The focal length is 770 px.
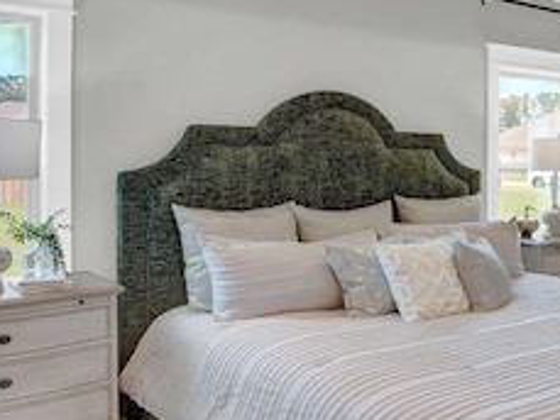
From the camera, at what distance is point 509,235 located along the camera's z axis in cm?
396

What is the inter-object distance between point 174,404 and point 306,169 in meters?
1.41

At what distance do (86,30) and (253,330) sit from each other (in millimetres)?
1604

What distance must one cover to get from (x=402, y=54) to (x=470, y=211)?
1034mm

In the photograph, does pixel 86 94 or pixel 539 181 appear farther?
pixel 539 181

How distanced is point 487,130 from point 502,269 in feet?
5.86

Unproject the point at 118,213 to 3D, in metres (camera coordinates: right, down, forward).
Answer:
(-0.70, 0.00, 3.78)

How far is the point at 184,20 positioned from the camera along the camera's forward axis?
3.89 m

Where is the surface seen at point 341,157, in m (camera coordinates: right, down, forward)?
(0.34, -0.29, 4.21)

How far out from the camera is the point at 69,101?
3652mm

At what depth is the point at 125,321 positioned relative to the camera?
12.3 feet

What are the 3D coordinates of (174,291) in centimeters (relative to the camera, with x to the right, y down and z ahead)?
(-46, 37, 385)

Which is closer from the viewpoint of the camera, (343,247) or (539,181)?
(343,247)

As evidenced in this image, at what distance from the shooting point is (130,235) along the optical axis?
3755 mm

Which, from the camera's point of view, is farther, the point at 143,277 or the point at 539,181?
the point at 539,181

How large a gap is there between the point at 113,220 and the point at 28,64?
786mm

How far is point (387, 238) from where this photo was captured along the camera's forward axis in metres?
3.81

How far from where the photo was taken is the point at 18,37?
3690 mm

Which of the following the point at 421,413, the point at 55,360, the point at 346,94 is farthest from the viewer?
the point at 346,94

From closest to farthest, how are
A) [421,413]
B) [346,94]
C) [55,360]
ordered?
[421,413]
[55,360]
[346,94]

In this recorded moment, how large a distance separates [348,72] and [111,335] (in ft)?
6.25

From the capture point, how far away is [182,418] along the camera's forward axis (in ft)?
10.3

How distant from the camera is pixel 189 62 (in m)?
3.91
